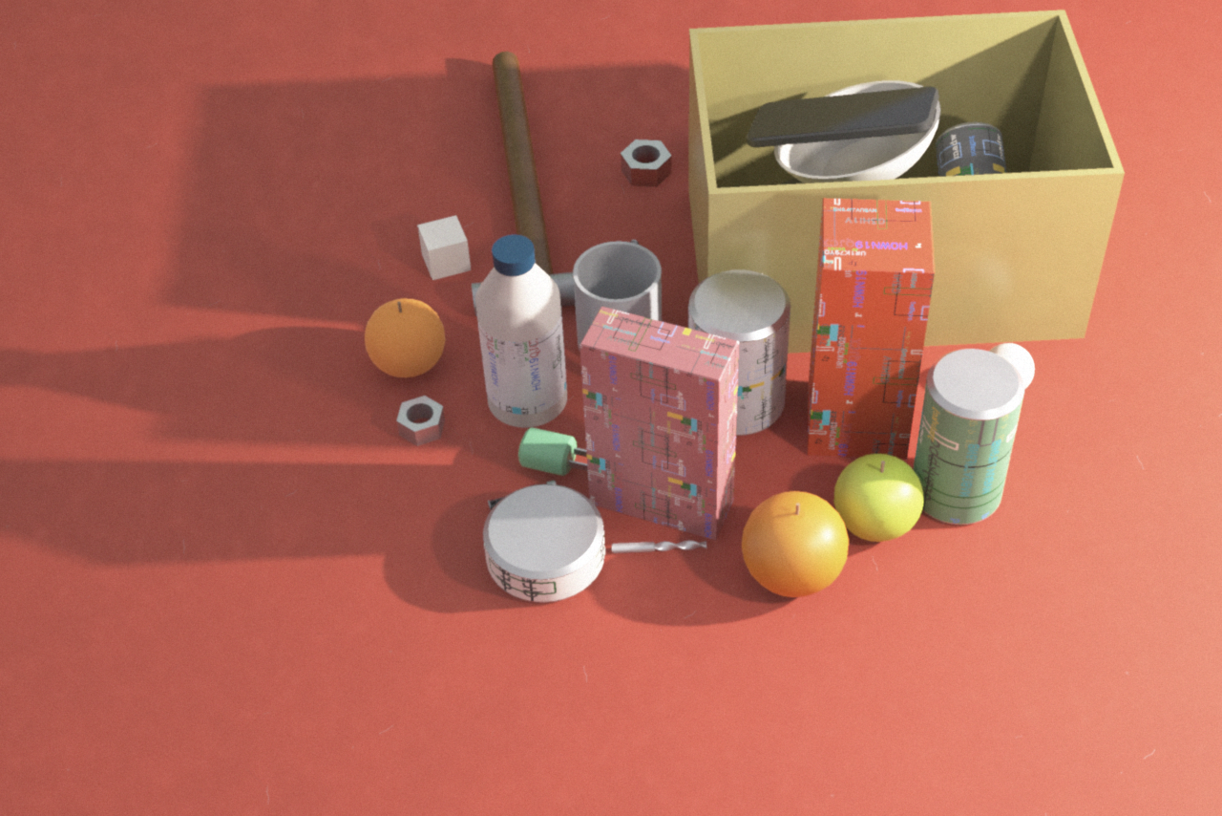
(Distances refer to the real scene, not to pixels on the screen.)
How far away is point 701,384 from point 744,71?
378mm

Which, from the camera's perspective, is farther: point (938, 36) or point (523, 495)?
point (938, 36)

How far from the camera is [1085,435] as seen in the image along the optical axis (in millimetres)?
1314

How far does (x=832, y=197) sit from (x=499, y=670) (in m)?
0.41

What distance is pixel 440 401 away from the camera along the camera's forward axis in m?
1.36

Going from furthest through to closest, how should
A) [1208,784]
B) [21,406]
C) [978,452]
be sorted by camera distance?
1. [21,406]
2. [978,452]
3. [1208,784]

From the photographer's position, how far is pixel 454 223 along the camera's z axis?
1447mm

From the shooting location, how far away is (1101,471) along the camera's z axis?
1290 millimetres

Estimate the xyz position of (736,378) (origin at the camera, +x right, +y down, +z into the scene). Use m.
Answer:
(0.085, -0.020, 1.180)

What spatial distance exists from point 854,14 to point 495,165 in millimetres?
399

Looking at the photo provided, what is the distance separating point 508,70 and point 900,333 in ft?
1.81

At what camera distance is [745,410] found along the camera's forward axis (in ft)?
4.26

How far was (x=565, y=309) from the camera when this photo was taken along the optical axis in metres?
1.42

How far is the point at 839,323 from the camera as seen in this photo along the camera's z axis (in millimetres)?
1203

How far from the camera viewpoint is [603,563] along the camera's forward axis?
4.093 ft

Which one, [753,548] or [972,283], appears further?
[972,283]

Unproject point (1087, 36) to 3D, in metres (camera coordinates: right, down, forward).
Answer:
(0.450, -0.350, 1.645)
